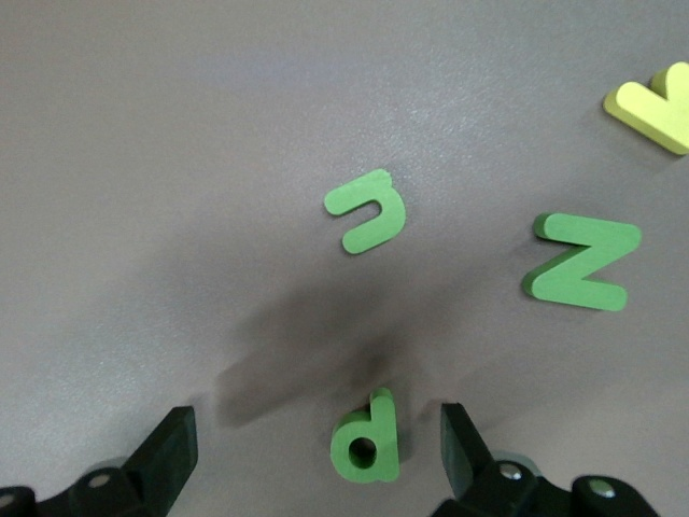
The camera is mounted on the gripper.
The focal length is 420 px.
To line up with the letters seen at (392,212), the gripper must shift right.
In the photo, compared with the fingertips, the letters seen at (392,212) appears higher.
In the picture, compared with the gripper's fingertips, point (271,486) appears lower.
